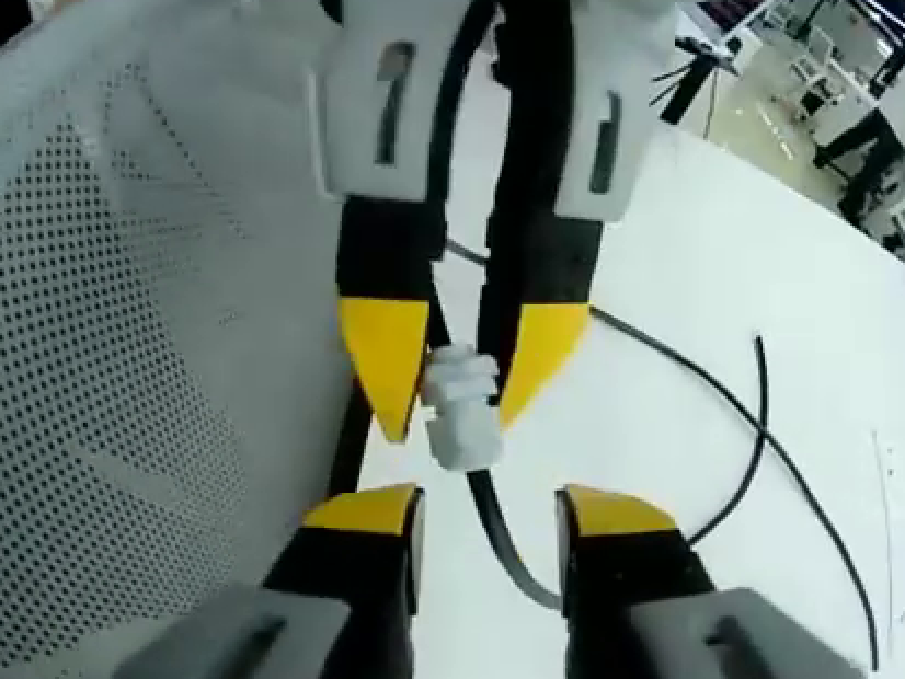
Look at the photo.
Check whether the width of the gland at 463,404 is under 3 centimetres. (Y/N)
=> Y
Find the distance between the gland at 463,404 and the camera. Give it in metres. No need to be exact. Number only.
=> 0.11
